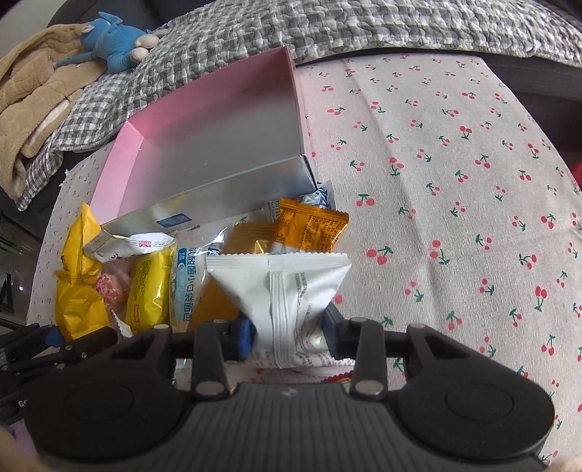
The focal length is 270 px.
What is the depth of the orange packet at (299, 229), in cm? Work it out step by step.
Real span ≈ 4.2 cm
Edges: (278, 225), (338, 237)
Span in the image = √((338 - 278)² + (237 - 225)²) = 61 px
Depth = focal length × real span / span in the image = 270 × 4.2 / 61 = 18.6 cm
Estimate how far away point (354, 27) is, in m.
0.25
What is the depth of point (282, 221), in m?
0.19
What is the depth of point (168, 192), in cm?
26.7
